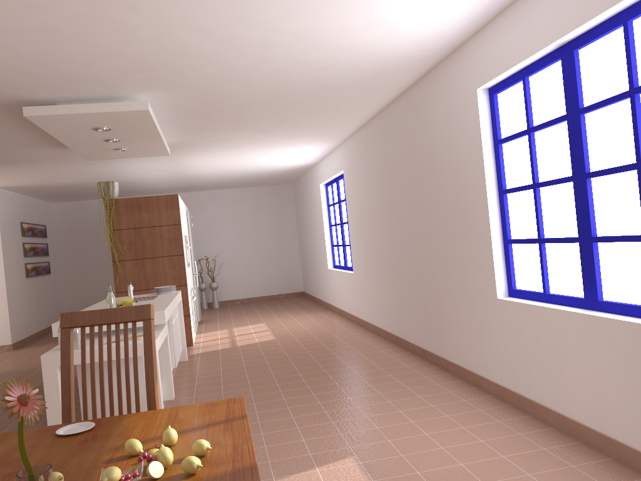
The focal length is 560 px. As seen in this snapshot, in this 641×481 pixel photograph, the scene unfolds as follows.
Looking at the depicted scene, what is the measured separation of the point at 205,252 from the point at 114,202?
194 inches

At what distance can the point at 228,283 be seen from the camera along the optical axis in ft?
39.4

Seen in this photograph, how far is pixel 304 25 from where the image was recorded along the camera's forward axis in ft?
10.8

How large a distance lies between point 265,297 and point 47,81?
8679 mm

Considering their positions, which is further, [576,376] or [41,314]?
[41,314]

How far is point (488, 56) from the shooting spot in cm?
359

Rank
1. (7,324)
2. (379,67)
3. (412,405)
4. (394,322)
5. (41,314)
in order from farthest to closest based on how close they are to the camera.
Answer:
(41,314), (7,324), (394,322), (379,67), (412,405)

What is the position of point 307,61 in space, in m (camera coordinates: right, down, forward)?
(-0.10, -1.27, 3.94)

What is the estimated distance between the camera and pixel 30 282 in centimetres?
959

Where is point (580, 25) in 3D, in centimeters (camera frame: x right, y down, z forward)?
(127, -105, 271)

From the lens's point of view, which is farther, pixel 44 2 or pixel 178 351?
pixel 178 351

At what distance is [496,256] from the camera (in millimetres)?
3790

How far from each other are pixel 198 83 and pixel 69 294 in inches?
341

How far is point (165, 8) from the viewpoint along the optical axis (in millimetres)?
2867

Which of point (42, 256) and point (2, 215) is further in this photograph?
point (42, 256)

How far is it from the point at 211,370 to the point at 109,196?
2824 mm

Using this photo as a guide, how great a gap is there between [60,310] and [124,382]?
311 inches

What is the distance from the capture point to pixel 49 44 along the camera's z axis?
3181 millimetres

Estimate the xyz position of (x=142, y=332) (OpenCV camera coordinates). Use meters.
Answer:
(-1.39, 0.72, 4.34)

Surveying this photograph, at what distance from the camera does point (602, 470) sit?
266 cm

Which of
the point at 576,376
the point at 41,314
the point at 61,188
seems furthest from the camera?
the point at 41,314

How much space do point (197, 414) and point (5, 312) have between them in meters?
8.06

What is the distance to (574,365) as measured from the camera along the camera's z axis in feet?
9.91
